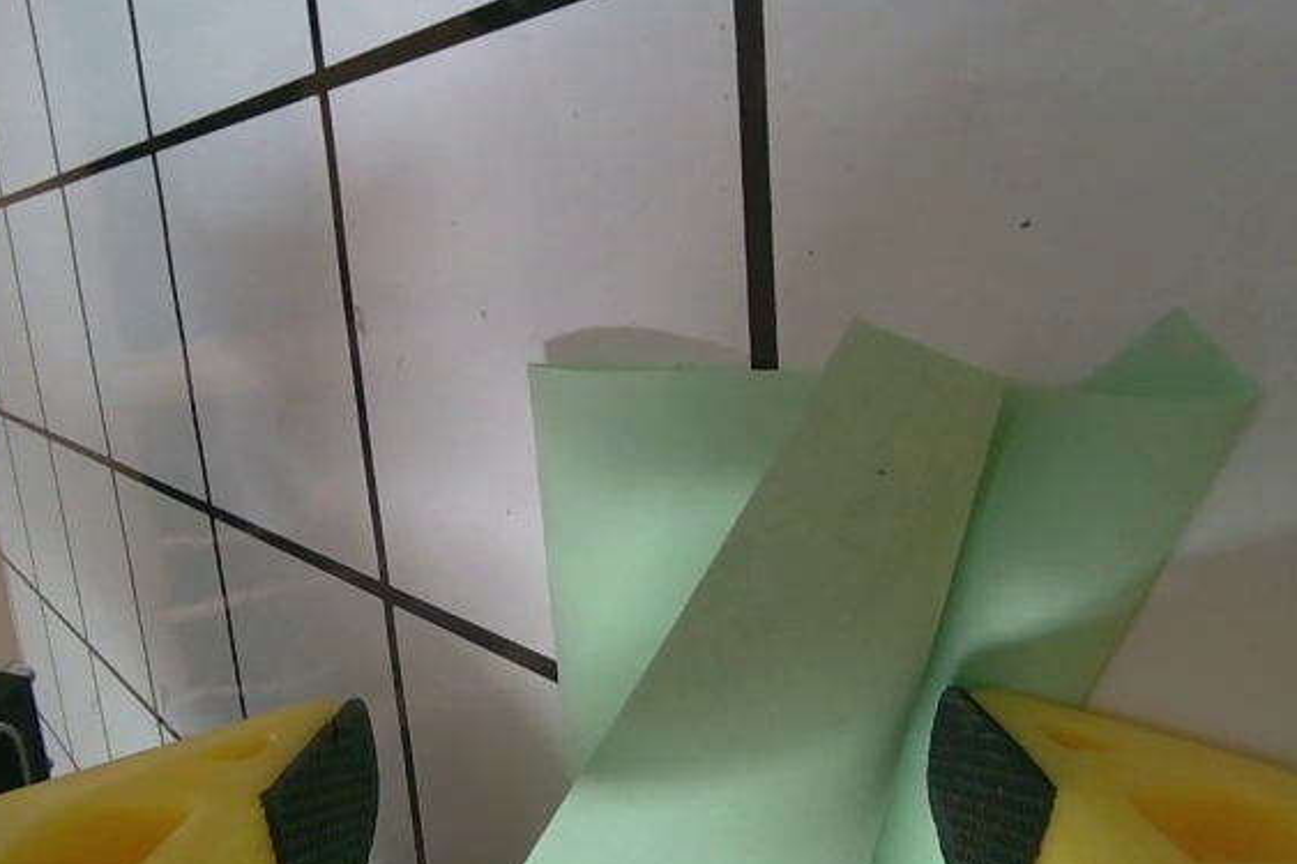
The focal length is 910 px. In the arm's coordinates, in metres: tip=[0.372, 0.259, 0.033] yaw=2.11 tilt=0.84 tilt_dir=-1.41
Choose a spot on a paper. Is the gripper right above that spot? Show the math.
Paper: at (715, 825)
Going straight down, the gripper lands at: (676, 732)
Error right in the image ~ 0.002 m
Error up in the image ~ -0.013 m
Image right, in the arm's axes = (cos(yaw), sin(yaw)) = (cos(2.11), sin(2.11)) = (-0.513, 0.858)
Image up, in the arm's axes = (-sin(yaw), cos(yaw)) = (-0.858, -0.513)
Move = error right * image right + error up * image up = 0.002 * (-0.513, 0.858) + (-0.013) * (-0.858, -0.513) = (0.010, 0.008) m
Target = tip + move = (0.372, 0.259) + (0.010, 0.008) = (0.382, 0.267) m
Length of the move = sqrt(0.010**2 + 0.008**2) = 0.013 m
Lined up (within 0.02 m)? 0.013 < 0.02, so yes
